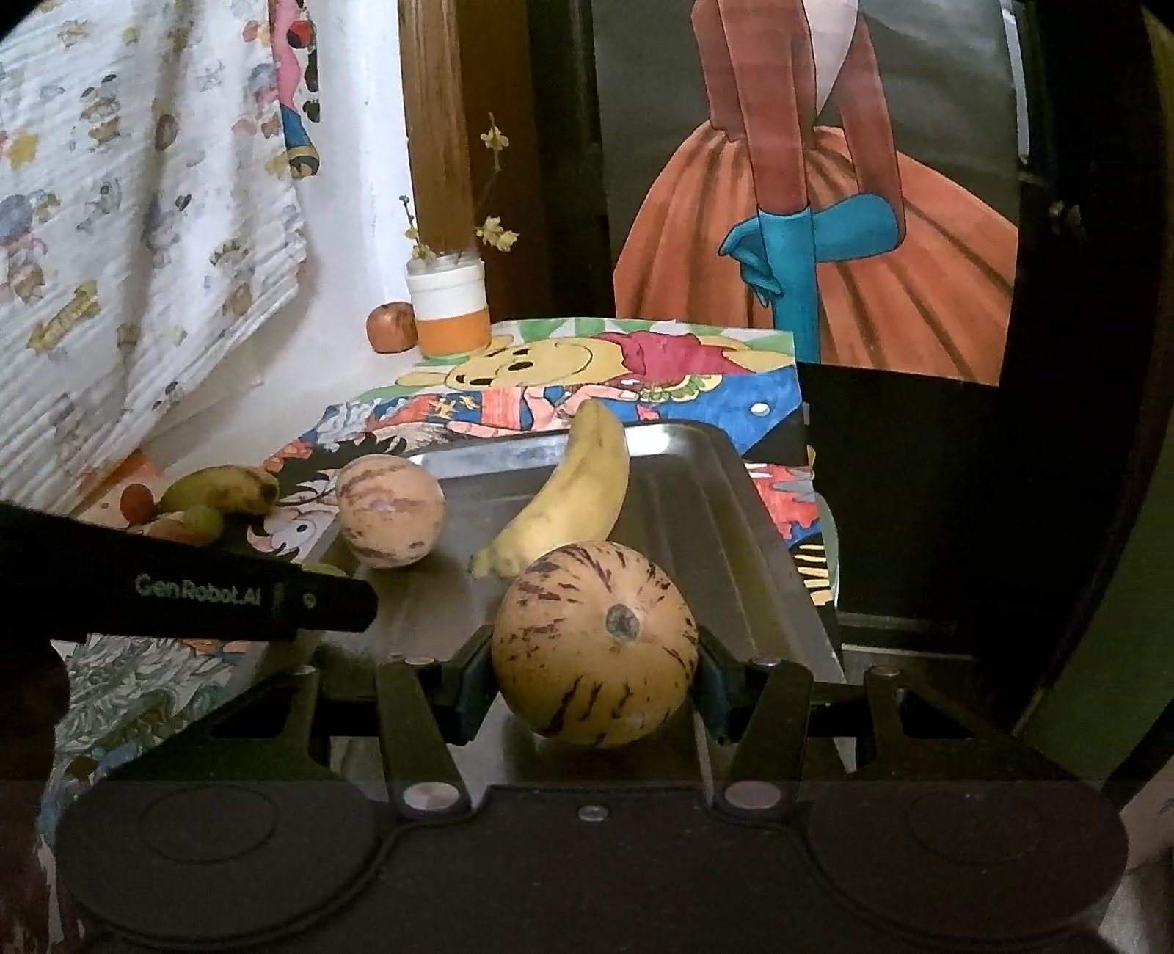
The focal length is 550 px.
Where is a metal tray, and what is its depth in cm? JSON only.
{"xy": [695, 514], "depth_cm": 24.8}
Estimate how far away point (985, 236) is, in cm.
54.6
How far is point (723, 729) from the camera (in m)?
0.101
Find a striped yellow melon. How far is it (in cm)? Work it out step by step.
Position in the image: (593, 630)
Endpoints: (491, 644), (696, 644)
Apparent size = 696 - 491 = 205 px
Actual size ≈ 4.5 cm
Depth = focal length × actual size / apparent size = 550 × 4.5 / 205 = 12.1 cm
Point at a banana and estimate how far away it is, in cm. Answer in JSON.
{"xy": [230, 488], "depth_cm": 28.0}
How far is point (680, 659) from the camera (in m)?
0.114
